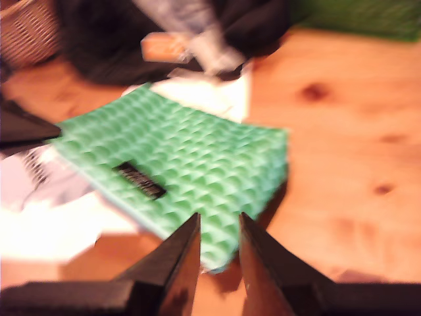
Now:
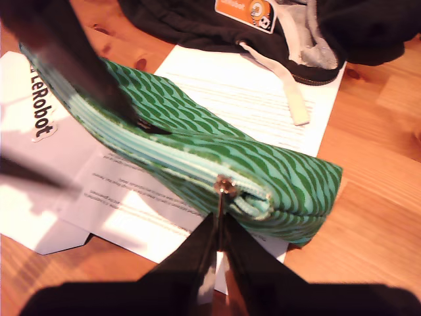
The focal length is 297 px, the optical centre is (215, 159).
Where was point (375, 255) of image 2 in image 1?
[292, 169]
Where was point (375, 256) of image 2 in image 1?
[292, 170]
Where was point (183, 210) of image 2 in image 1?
hidden
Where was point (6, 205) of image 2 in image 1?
[28, 238]
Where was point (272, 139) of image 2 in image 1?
hidden
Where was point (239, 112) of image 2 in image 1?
hidden
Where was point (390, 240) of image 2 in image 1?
[298, 158]
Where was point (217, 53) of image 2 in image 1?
[156, 85]
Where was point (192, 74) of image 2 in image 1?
hidden
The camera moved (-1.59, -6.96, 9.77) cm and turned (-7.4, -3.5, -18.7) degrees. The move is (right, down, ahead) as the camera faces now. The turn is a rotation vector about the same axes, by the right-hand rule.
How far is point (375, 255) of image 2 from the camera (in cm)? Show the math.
In image 1: (292, 169)
Lens distortion: small
Corrected for the turn = (292, 169) rotated by (7.4, 3.5, 18.7) degrees = (310, 159)
Parallax in y = 159 - 255 = -96 px
Pixels from centre = 159 - 159 = 0 px
Depth = (focal length × move down - pixels from centre × move ahead) / parallax = (297 × (-6.96) - 0 × 9.77) / (-96) = (-2067.12 - 0) / (-96) = -2067.12 / (-96) = 21.5 cm
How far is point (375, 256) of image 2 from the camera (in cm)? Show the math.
In image 1: (292, 170)
Lens distortion: small
Corrected for the turn = (292, 170) rotated by (7.4, 3.5, 18.7) degrees = (310, 160)
Parallax in y = 160 - 256 = -96 px
Pixels from centre = 160 - 159 = 1 px
Depth = (focal length × move down - pixels from centre × move ahead) / parallax = (297 × (-6.96) - 1 × 9.77) / (-96) = (-2067.12 - 9.77) / (-96) = -2076.89 / (-96) = 21.6 cm
